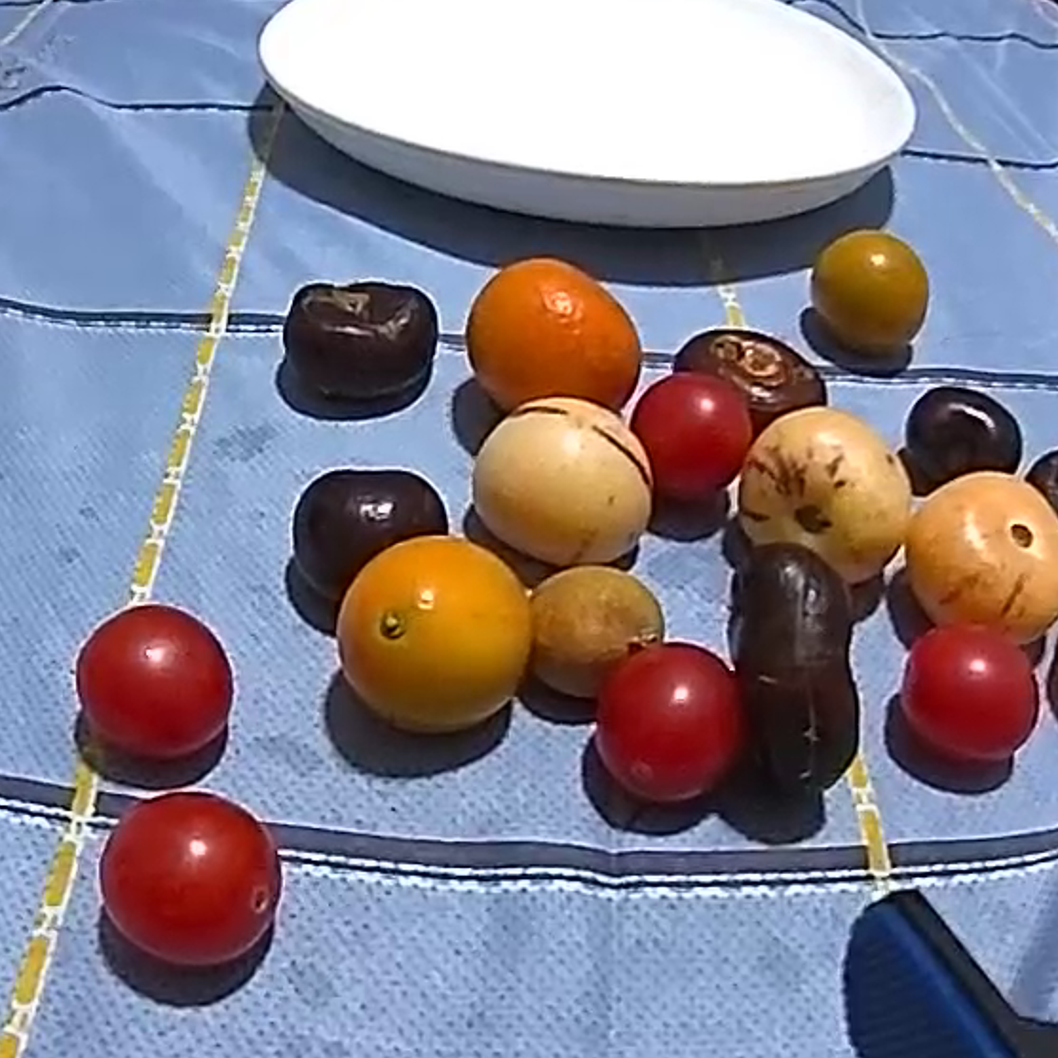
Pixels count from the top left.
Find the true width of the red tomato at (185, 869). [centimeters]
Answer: 3.0 centimeters
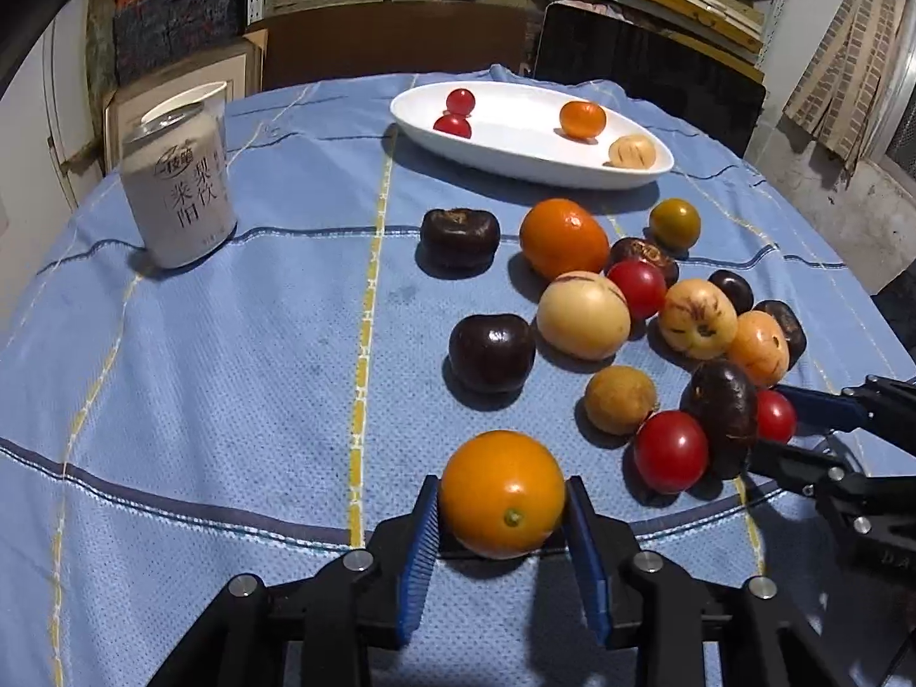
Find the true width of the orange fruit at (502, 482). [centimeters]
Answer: 3.7 centimeters
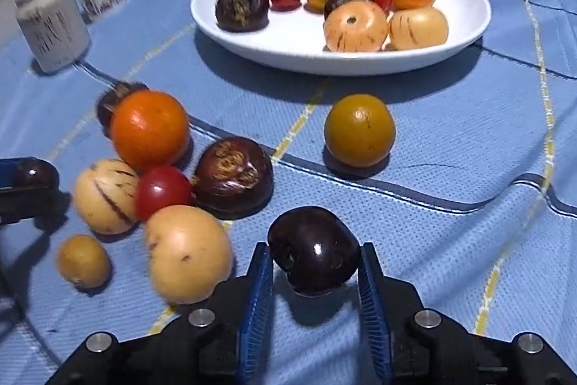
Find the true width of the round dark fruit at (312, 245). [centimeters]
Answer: 2.5 centimeters
